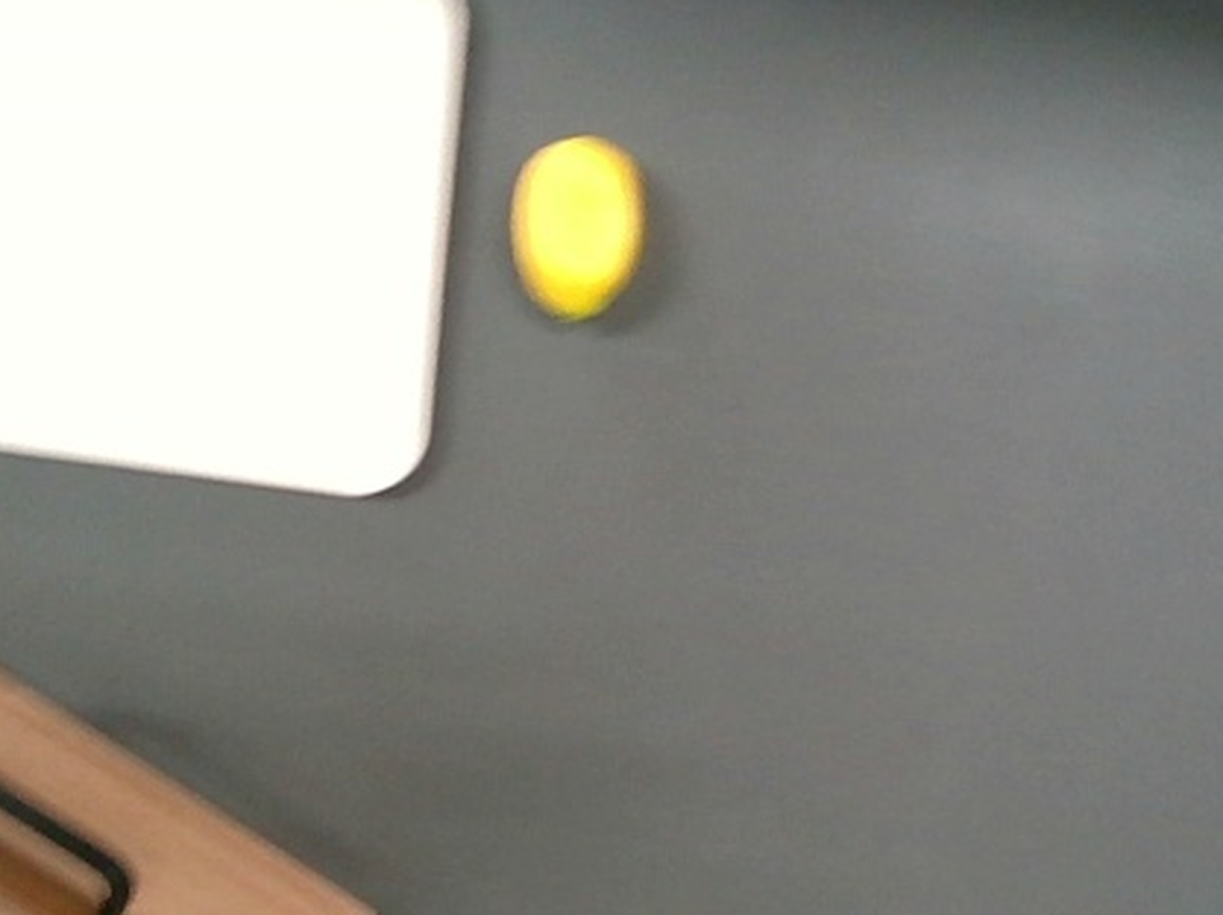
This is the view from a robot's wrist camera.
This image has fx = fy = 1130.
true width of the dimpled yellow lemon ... 6.3 cm
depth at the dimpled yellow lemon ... 53.2 cm
